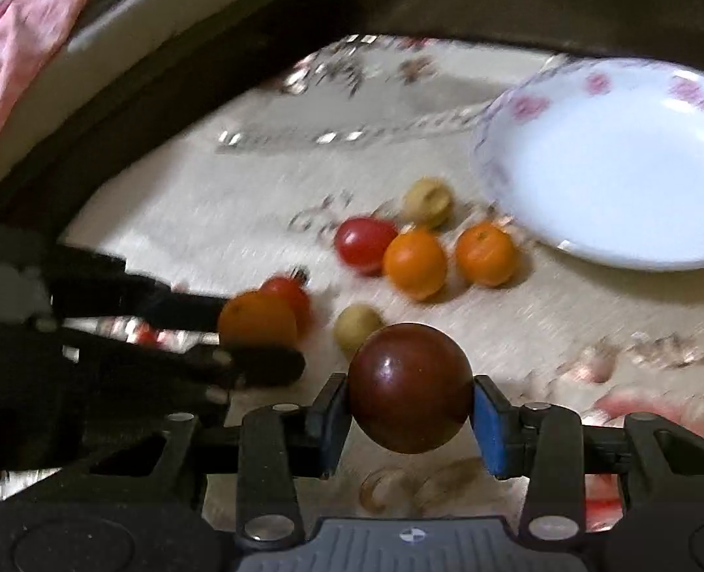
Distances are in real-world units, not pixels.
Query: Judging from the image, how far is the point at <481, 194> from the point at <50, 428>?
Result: 0.246 m
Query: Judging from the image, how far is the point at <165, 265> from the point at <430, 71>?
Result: 0.258 m
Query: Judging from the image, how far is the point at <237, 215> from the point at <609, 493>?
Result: 0.276 m
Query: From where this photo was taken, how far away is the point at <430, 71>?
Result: 0.370 m
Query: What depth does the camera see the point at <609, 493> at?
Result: 0.148 m
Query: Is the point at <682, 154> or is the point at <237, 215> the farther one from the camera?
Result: The point at <237, 215>
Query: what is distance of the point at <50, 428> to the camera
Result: 0.096 m
